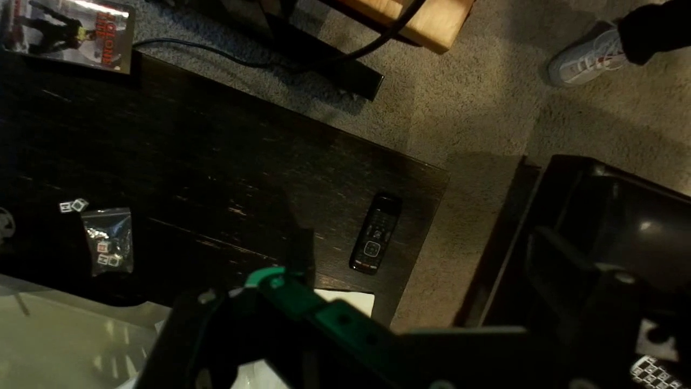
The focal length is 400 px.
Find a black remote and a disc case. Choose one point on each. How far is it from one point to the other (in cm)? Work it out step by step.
Black remote: at (377, 233), depth: about 75.1 cm
Disc case: at (70, 35), depth: about 62.7 cm
Difference in the image plane: about 59.2 cm
Depth difference = 75.1 - 62.7 = 12.4 cm
Total distance = sqrt(difference in the image plane^2 + depth difference^2) = sqrt(59.2^2 + 12.4^2) = 60.5 cm
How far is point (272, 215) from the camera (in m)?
0.729
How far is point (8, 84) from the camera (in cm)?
66.0
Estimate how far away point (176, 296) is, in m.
0.739
